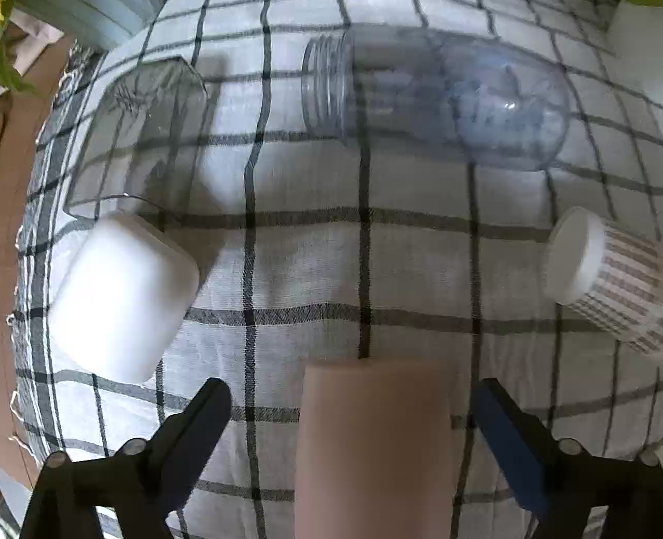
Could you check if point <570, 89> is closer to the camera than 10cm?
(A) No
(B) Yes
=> A
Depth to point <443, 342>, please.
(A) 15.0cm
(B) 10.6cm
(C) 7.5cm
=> A
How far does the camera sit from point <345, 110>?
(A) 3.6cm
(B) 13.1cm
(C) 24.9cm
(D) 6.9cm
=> B
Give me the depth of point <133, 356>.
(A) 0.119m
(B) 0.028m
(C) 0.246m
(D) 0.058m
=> A
